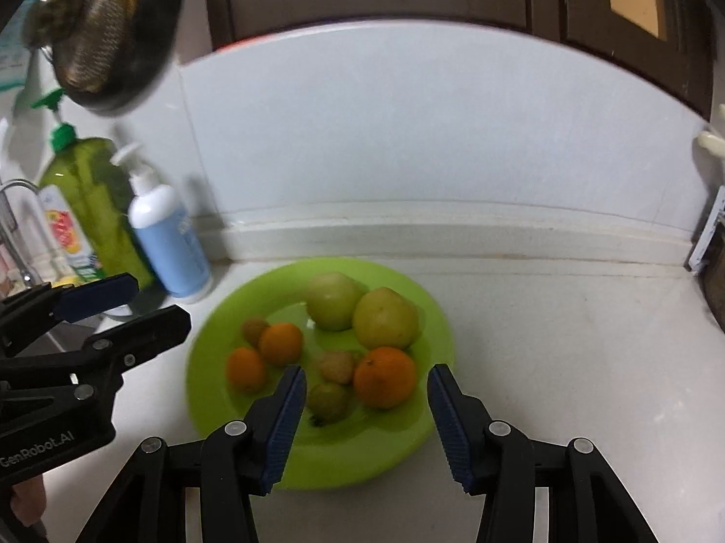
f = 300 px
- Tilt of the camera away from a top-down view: 50°
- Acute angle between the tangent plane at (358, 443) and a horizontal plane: 18°
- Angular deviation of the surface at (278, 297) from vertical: 64°
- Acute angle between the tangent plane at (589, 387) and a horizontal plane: 0°
